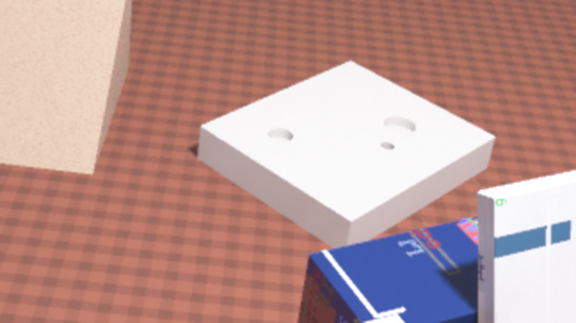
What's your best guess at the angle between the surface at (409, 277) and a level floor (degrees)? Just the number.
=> 0
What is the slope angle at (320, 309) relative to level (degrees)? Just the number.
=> 90
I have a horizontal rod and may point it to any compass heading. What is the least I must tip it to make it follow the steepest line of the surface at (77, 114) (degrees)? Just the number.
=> 34
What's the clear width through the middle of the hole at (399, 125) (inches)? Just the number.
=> 0.8
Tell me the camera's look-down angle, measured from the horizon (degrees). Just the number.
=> 33
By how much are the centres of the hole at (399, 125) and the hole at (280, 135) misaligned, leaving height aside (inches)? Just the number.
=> 2.9
